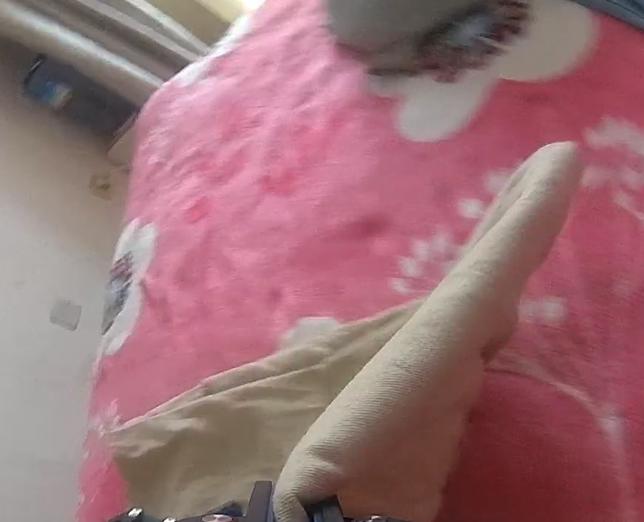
Out of point (95, 169) and point (481, 191), the one further from the camera is point (95, 169).
Point (85, 15) lies at roughly 158 cm from the camera.
The image puts point (147, 114) at a depth of 102 cm.
Point (78, 395) has a depth from the camera of 137 cm.
Point (147, 114) lies at a distance from point (116, 365) of about 58 cm.
In camera coordinates, point (361, 444) has a depth of 13 cm.
Seen from the camera, point (116, 365) lies at a depth of 64 cm.
